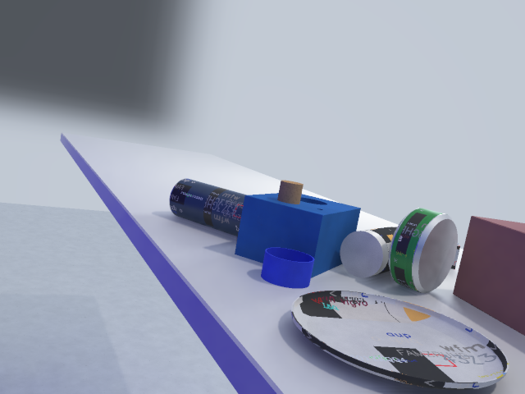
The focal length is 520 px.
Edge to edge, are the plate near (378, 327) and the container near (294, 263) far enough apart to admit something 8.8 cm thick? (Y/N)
N
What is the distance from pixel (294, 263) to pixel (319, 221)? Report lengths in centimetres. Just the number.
6.0
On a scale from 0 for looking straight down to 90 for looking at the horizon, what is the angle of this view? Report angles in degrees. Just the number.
82
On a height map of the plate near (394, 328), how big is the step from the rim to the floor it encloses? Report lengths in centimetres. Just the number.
1.0
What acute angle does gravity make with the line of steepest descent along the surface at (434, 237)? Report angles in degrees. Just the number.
0
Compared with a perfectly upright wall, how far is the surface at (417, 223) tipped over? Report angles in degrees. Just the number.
44
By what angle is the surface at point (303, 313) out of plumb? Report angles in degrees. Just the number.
66
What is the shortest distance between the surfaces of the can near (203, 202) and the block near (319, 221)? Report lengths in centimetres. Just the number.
1.3
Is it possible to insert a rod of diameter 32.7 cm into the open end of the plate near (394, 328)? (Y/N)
N
